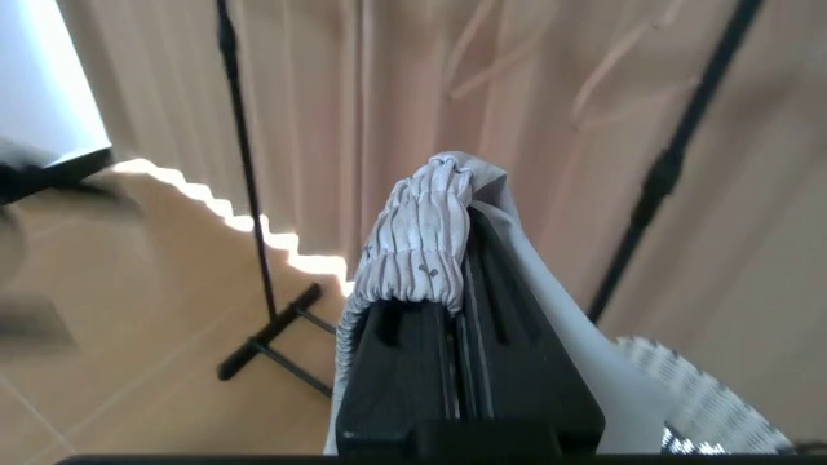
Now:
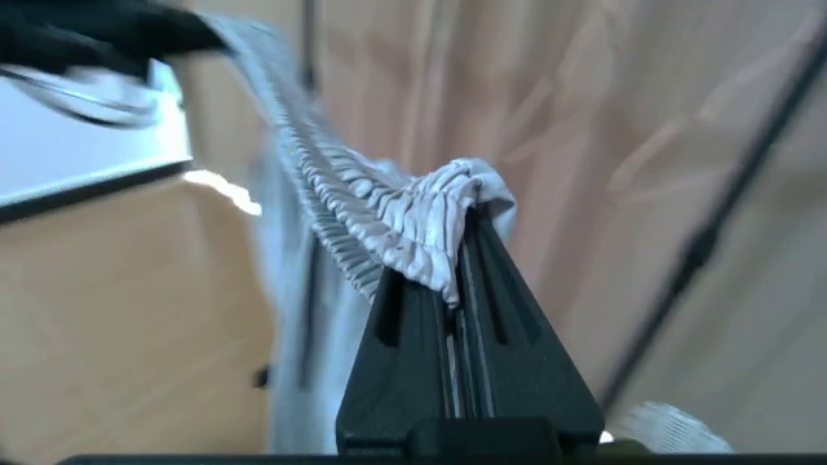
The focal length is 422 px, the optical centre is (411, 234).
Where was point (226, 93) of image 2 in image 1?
[140, 65]
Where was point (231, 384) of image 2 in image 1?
[192, 379]
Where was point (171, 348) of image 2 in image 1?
[119, 351]
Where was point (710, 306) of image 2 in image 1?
[666, 237]
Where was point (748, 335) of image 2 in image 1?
[703, 260]
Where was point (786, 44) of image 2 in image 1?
out of view
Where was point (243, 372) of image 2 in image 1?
[207, 366]
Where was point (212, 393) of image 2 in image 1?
[172, 391]
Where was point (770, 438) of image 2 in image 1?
[726, 353]
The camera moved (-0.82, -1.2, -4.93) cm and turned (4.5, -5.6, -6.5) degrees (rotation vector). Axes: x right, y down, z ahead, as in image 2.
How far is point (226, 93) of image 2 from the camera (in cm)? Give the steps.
Match in image 1: (140, 65)
Lens distortion: small
Without the rotation = (140, 65) rotated by (-4.5, 5.6, 6.5) degrees = (219, 85)
Disparity in y = 85 - 93 = -8 px, too small to triangulate
Depth: about 144.1 cm
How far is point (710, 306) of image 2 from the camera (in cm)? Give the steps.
Match in image 1: (666, 237)
Lens distortion: small
Without the rotation = (666, 237) rotated by (-4.5, 5.6, 6.5) degrees = (724, 305)
Disparity in x = 724 - 710 = 14 px
Pixels from centre = 724 - 411 = 313 px
Depth = (focal length * move right - pixels from centre * move ahead) / disparity = (422 * (-0.82) - 313 * (-4.93)) / 14 = (-346.04 - (-1543.09)) / 14 = 1197.05 / 14 = 85.5 cm
